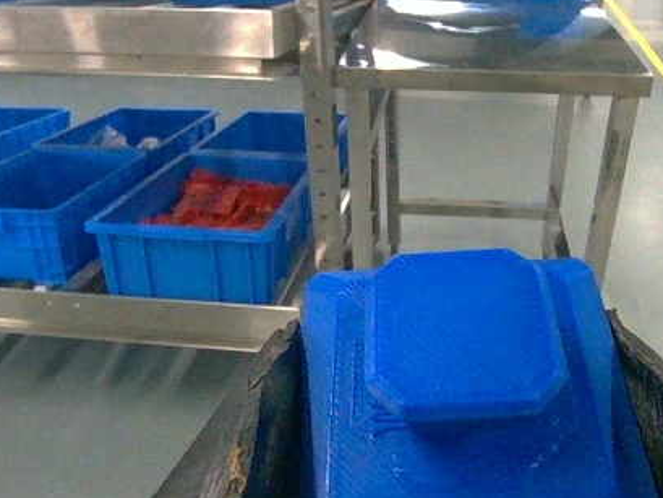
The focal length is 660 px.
The surface at <17, 334> lies at roughly 180 centimeters from the camera.
From the viewpoint of this photo, the surface at <368, 458> is 8 centimeters away.
With the surface at <336, 309> set to zero depth, the surface at <167, 57> sits at 91 centimeters.
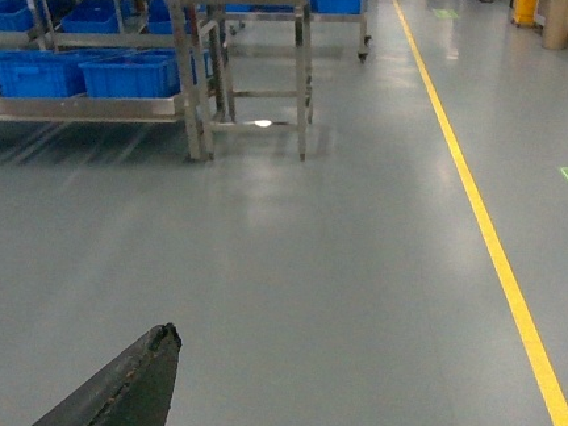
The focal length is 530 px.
The surface at <513, 268> lies at roughly 179 centimeters from the camera.
From the viewpoint of this photo, the surface at <171, 371> is 10 centimeters away.
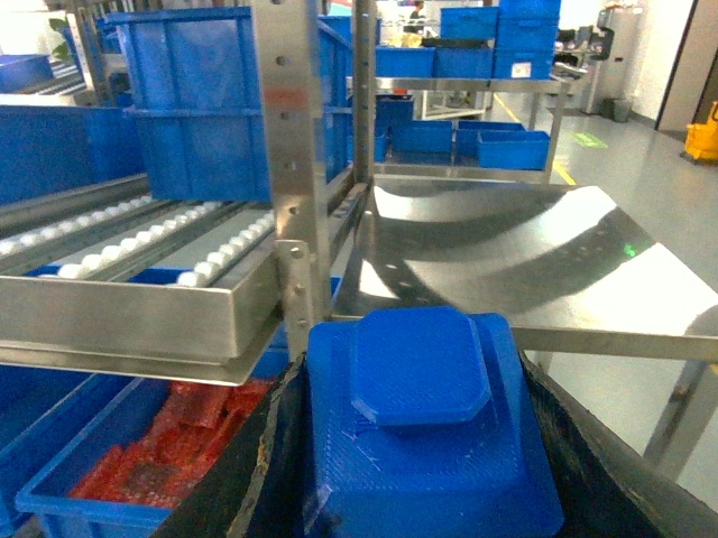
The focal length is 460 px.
The surface at <229, 24> lies at roughly 75 centimeters from the camera.
From the viewpoint of this photo, the surface at <567, 518> is 7 centimeters away.
